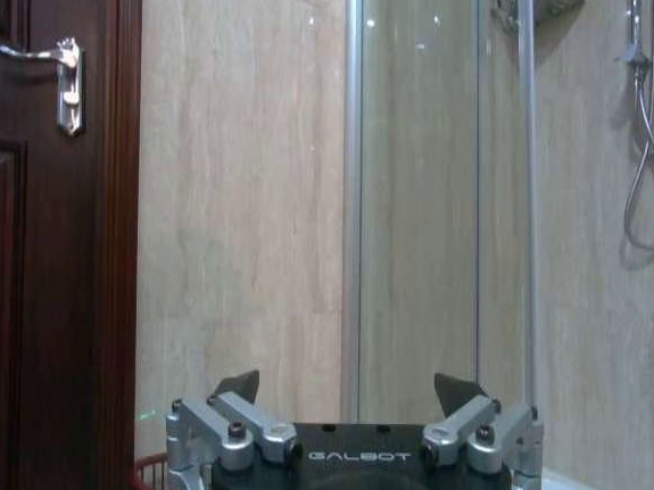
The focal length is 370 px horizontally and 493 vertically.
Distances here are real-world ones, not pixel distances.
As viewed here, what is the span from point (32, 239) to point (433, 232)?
2.677 feet

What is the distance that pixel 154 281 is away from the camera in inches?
29.78

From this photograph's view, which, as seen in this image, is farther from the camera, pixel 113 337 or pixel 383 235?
pixel 383 235

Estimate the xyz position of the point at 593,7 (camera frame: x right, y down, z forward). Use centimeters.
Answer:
(93.8, -62.7, 130.9)

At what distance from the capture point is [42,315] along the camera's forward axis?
74.1 cm

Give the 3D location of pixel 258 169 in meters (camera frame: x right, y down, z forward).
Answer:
(-0.161, -0.134, 0.883)

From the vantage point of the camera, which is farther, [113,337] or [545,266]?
[545,266]

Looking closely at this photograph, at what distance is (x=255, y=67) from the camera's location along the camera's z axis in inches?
35.03

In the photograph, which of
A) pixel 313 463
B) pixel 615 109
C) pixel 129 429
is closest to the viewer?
pixel 313 463

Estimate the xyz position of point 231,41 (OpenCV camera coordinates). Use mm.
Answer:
(-220, -351, 861)

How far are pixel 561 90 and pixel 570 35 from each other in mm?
150

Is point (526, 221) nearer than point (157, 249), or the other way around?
point (526, 221)

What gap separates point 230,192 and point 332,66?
0.39 meters

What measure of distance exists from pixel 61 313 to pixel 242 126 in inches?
18.94

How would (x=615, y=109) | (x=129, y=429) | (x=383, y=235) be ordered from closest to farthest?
(x=129, y=429)
(x=383, y=235)
(x=615, y=109)

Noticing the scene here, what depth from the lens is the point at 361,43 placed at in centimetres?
101.0

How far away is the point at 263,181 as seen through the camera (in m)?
0.89

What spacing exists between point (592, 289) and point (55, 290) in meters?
1.54

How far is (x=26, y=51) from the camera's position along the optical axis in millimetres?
745

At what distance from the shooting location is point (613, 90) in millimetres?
1244

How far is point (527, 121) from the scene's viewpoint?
25.88 inches

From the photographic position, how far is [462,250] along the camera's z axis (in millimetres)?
722

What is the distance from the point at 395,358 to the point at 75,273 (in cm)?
70.9
